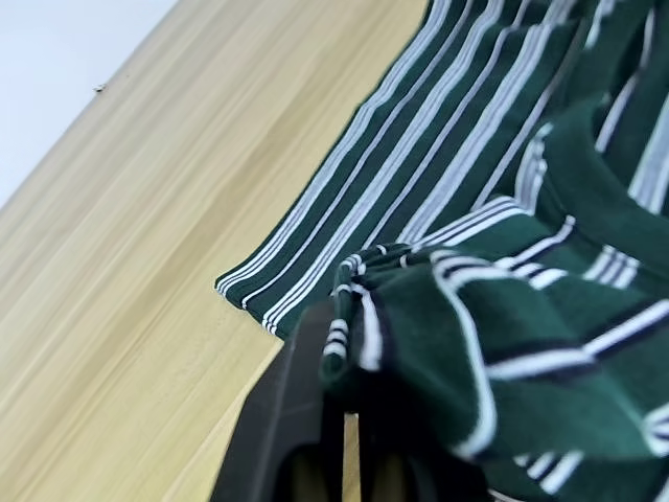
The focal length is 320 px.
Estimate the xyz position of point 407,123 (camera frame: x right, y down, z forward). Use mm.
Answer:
(40, -87, 189)

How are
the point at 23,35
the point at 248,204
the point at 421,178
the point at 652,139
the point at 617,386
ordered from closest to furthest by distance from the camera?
the point at 617,386 < the point at 652,139 < the point at 421,178 < the point at 248,204 < the point at 23,35

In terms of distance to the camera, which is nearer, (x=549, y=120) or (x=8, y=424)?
(x=549, y=120)

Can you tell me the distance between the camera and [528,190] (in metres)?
0.115

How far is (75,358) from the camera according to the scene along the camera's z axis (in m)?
0.250

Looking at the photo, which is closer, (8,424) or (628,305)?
(628,305)

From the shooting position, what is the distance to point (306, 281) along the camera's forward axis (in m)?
0.160

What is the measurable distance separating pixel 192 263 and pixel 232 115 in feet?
0.507

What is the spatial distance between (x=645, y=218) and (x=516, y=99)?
0.089 metres

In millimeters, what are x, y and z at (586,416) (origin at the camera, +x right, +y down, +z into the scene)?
(58, 34, 74)

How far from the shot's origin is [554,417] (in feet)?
0.239

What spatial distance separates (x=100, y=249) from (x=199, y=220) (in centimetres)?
13.8

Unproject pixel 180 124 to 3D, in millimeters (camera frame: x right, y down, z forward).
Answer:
(-174, -159, 347)

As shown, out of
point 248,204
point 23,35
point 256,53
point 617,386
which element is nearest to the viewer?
point 617,386

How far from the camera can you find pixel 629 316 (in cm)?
8.4

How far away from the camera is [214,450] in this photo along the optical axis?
0.513 ft

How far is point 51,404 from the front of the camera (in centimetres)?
23.8

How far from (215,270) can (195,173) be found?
120 millimetres

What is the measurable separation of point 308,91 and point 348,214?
0.138 meters

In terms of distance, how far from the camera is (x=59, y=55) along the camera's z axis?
19.72 inches

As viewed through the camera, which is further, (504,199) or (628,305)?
(504,199)

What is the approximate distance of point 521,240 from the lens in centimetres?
10.8

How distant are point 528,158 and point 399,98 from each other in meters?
0.110
